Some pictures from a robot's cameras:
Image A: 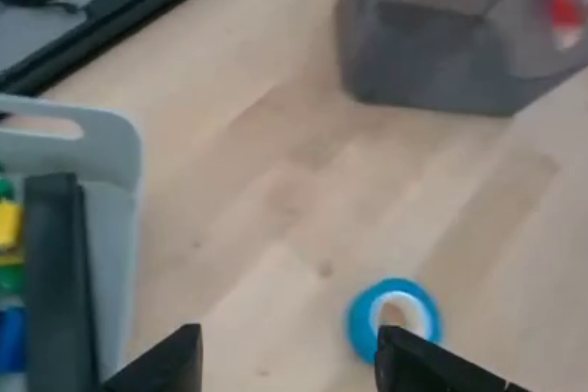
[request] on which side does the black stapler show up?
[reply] left
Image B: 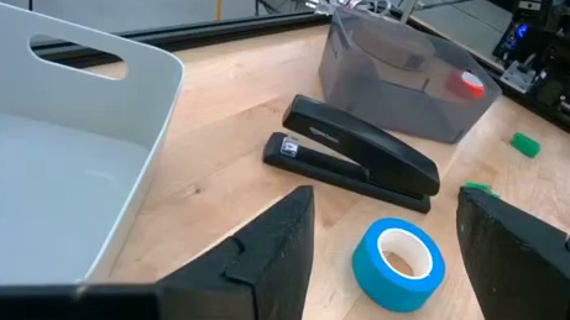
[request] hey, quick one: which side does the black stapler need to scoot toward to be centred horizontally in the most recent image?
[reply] left
